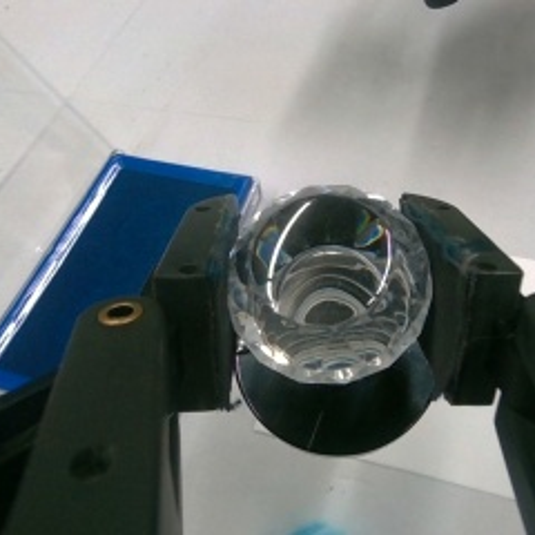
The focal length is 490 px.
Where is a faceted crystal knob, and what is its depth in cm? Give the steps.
Location: (322, 273)
Opposite edges: (329, 188), (329, 382)
Apparent span = 382 - 188 = 194 px
Actual span: about 3.5 cm
Distance = focal length * actual span / apparent span = 490 * 3.5 / 194 = 8.8 cm
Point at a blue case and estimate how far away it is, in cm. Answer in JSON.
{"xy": [94, 268], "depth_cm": 22.8}
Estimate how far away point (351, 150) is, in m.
0.269
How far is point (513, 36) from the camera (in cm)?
30.3
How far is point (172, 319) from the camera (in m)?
0.081
